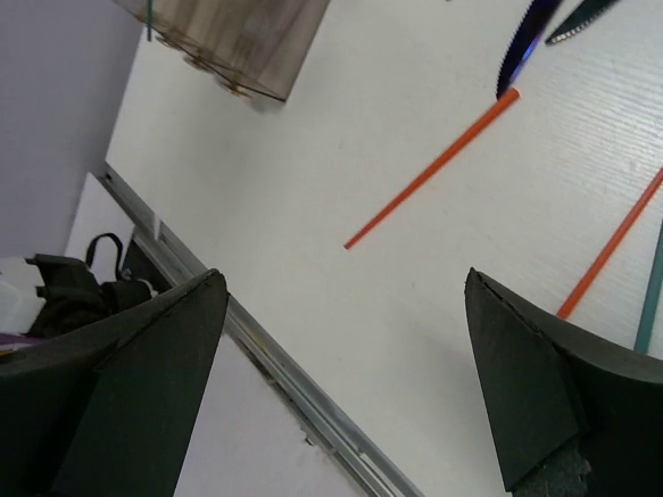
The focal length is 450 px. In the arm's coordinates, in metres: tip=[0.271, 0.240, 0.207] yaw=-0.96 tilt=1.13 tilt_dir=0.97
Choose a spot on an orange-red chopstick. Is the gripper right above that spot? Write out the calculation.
Orange-red chopstick: at (508, 98)
Where the gripper would land: (525, 284)
Error right in the image ≈ -0.004 m
Error up in the image ≈ 0.131 m
Image right, in the arm's axes = (cos(yaw), sin(yaw)) = (cos(-0.96), sin(-0.96)) = (0.574, -0.819)
Image up, in the arm's axes = (-sin(yaw), cos(yaw)) = (0.819, 0.574)
Move = error right · image right + error up · image up = -0.004 · (0.574, -0.819) + 0.131 · (0.819, 0.574) = (0.105, 0.078) m
Target = tip + move = (0.271, 0.240) + (0.105, 0.078) = (0.376, 0.318) m
Length of the move = √(0.105² + 0.078²) = 0.131 m
Lined up (within 0.02 m)? 0.131 ≥ 0.02, so no
